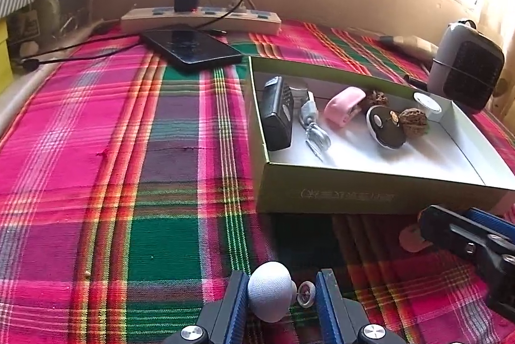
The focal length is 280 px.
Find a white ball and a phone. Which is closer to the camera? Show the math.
White ball: at (272, 289), depth ≈ 10.6 cm
Phone: at (188, 50), depth ≈ 26.8 cm
Comparison: 10.6 < 26.8
Answer: white ball
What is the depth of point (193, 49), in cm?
27.1
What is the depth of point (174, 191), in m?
0.154
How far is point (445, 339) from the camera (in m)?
0.126
